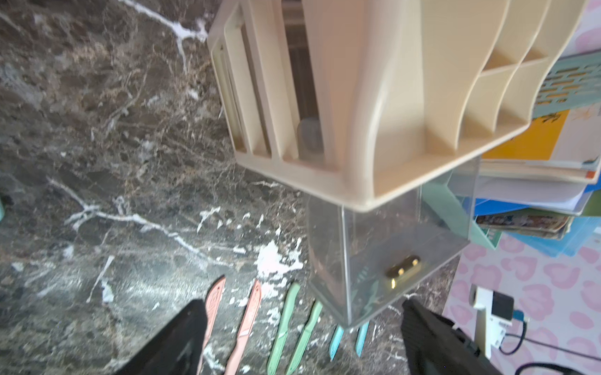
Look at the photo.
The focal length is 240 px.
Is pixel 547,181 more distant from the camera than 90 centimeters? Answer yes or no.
no

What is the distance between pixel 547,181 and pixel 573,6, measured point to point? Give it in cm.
29.9

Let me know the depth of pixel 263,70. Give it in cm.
17.1

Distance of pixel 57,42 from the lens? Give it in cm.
23.5

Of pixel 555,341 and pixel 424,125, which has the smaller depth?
pixel 424,125

